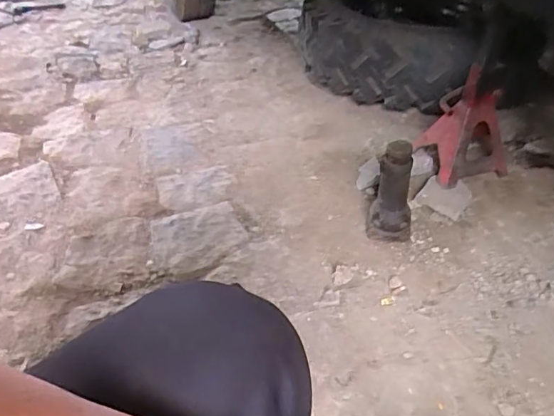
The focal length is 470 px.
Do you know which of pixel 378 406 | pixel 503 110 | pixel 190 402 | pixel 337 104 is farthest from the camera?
pixel 337 104

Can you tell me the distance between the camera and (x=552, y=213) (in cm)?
92.3

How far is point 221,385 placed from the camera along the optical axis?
0.780 ft

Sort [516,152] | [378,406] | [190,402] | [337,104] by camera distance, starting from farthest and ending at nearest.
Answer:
[337,104]
[516,152]
[378,406]
[190,402]

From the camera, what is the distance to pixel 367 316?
31.12 inches

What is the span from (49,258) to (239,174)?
432 millimetres

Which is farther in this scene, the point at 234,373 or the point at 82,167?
the point at 82,167

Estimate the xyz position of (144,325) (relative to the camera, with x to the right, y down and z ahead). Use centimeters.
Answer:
(-7.5, 6.6, 26.9)

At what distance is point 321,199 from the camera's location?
1.04 metres

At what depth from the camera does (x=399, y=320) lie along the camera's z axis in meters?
0.78

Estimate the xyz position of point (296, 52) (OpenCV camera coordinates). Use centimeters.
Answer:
(6.9, -55.4, 166.3)

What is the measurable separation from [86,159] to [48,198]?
0.15 m

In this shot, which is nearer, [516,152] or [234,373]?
[234,373]

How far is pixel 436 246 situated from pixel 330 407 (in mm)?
402

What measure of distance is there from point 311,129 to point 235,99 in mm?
275

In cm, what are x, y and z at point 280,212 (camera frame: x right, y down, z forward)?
(0.8, 1.0, 100.6)

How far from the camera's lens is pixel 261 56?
162.6 cm

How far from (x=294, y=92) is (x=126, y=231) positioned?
28.76 inches

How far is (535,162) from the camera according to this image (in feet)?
3.53

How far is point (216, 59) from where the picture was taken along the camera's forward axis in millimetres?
1630

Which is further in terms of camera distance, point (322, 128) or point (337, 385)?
point (322, 128)

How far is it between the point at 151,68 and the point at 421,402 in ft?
4.26

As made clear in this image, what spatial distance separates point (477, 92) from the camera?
0.93m
